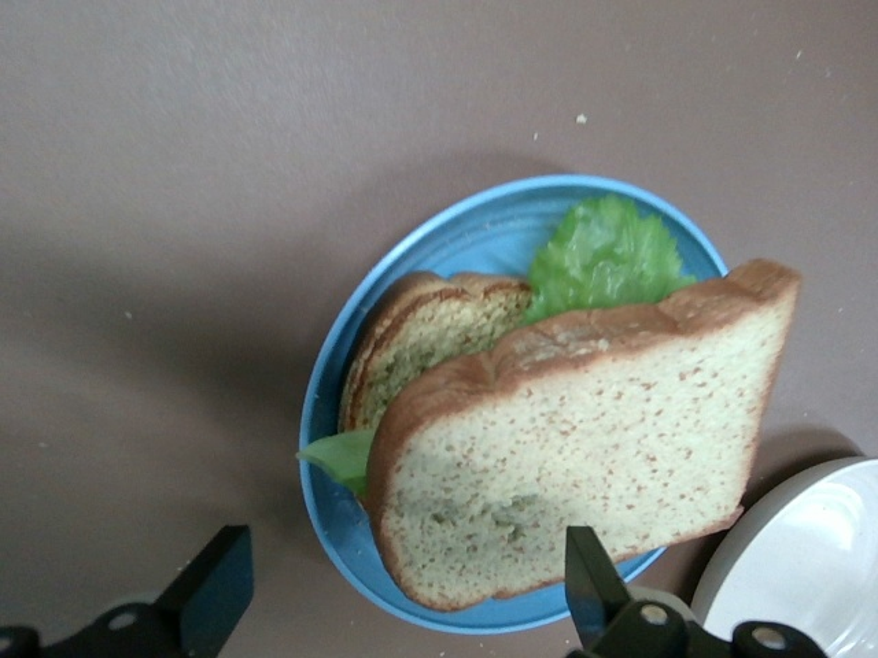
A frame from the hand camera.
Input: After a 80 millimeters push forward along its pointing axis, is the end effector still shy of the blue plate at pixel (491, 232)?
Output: No.
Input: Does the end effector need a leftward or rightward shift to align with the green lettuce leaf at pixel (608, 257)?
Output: Right, judging by the image.
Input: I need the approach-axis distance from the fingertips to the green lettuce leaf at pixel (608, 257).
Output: Roughly 3.1 centimeters.
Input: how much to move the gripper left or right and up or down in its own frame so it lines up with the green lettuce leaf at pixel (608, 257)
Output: Shift 6.8 centimeters right and 8.7 centimeters up.
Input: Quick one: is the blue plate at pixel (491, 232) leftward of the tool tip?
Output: No.
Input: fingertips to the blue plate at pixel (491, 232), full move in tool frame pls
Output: Move 2.8 centimeters right, 9.7 centimeters up and 3.9 centimeters forward.
